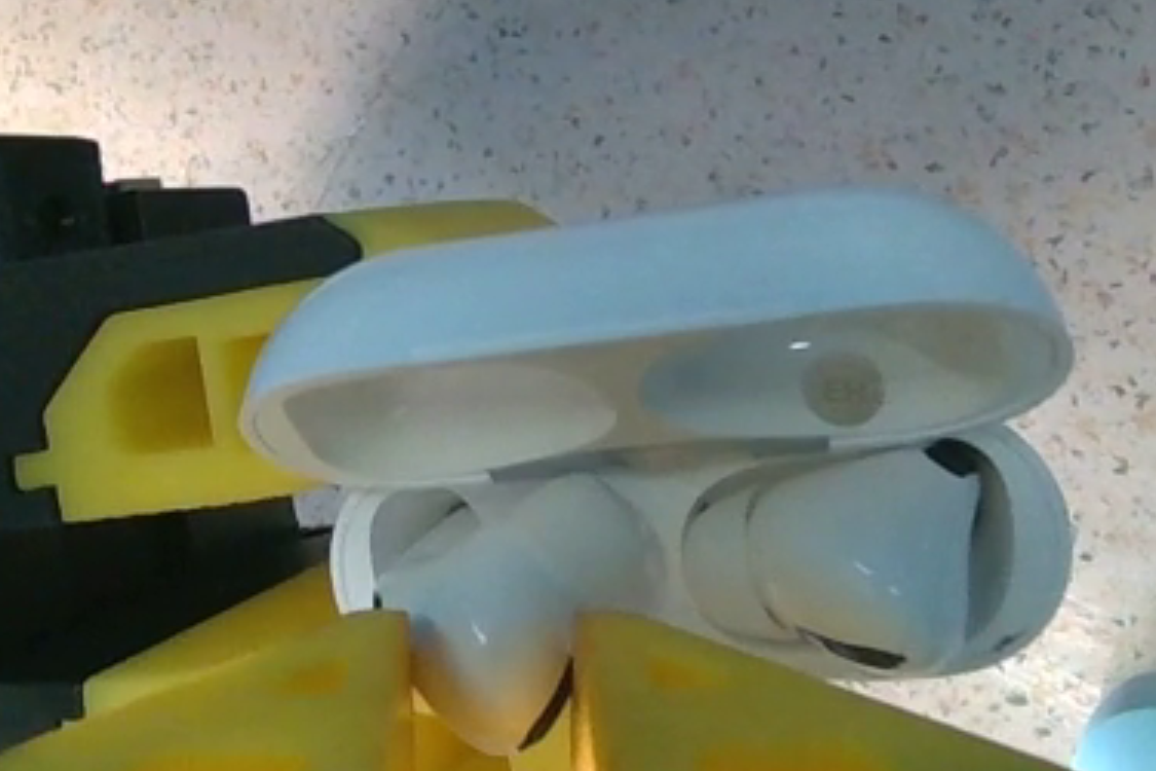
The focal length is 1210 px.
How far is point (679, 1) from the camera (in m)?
0.290
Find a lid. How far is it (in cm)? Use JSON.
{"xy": [658, 322], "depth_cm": 8.0}
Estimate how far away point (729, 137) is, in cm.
28.7
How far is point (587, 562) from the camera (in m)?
0.093
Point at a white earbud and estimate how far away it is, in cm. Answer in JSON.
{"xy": [522, 615], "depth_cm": 9.1}
